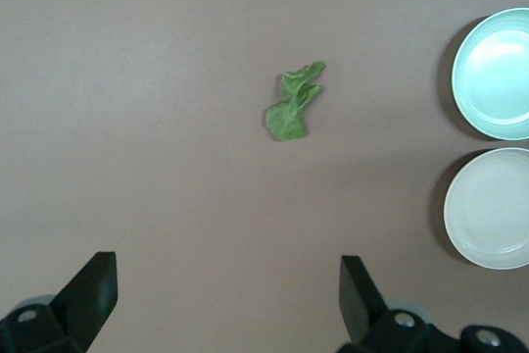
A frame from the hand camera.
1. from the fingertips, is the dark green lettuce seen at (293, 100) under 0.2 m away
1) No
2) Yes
1
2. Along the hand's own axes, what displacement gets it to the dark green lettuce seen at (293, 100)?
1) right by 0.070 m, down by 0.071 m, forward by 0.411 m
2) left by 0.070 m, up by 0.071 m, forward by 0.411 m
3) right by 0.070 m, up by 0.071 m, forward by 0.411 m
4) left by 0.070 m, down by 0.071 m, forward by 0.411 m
3
